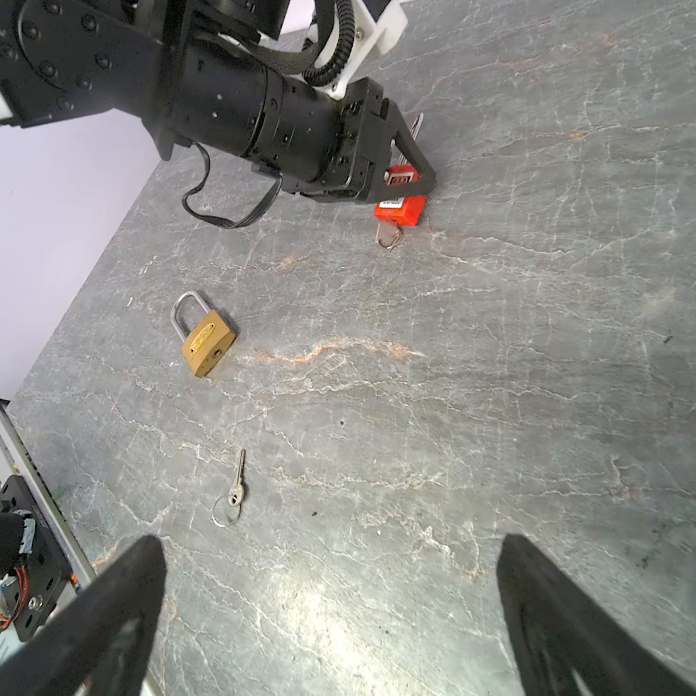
The left-right offset of the key at pixel (389, 236) with respect to the end effector is 5.8cm right.
Measured in the wrist cam image, the key at pixel (389, 236)'s vertical distance from the end effector's aim line is 0.2cm up.
From the lens, the key at pixel (389, 236) is about 35.7cm away.
